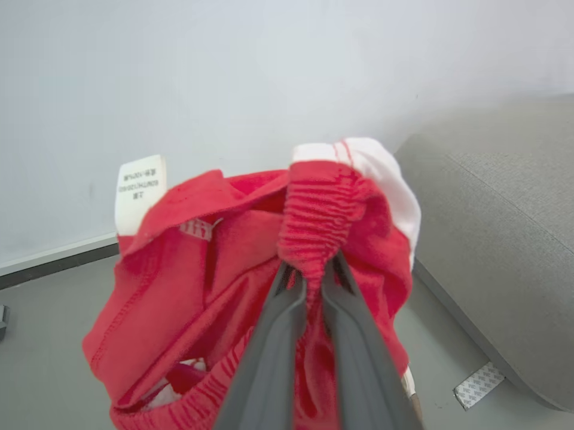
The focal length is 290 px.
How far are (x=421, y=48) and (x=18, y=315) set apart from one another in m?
1.144

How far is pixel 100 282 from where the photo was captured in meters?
0.706

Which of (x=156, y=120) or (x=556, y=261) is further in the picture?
(x=156, y=120)

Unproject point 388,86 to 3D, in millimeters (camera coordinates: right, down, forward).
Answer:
(273, -343, 772)

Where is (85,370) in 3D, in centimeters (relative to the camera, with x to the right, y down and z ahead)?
(-39.2, 30.3, 56.5)

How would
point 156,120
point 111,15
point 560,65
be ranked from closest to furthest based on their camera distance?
point 111,15, point 156,120, point 560,65

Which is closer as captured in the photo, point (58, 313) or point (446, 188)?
point (446, 188)

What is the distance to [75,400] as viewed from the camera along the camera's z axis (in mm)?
526

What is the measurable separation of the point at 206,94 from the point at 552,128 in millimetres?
694

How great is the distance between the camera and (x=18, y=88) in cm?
48.3

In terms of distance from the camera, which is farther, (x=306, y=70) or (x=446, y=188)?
(x=306, y=70)

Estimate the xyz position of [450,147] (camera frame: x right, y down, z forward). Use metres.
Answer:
(0.313, -0.130, 0.539)

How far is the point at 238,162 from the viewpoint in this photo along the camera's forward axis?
0.739 metres

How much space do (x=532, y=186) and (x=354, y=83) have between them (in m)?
0.461

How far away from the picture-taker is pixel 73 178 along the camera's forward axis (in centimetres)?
60.7

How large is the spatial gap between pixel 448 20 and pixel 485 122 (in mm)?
334

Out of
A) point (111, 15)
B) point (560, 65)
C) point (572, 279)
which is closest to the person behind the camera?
point (572, 279)

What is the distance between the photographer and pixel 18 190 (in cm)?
57.9

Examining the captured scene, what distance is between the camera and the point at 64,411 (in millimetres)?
513

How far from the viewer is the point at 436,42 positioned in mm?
739

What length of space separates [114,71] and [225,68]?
193 millimetres

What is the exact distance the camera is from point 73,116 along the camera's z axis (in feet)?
1.772

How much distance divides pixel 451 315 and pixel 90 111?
33.54 inches
